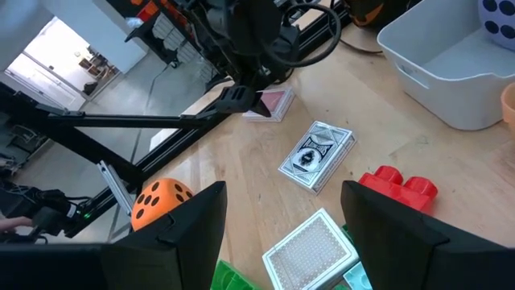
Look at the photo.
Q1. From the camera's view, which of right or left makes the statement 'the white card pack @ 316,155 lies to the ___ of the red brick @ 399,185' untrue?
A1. right

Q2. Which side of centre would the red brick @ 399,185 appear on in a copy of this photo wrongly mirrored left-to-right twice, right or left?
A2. right

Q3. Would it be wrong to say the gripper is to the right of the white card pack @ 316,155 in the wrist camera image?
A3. yes

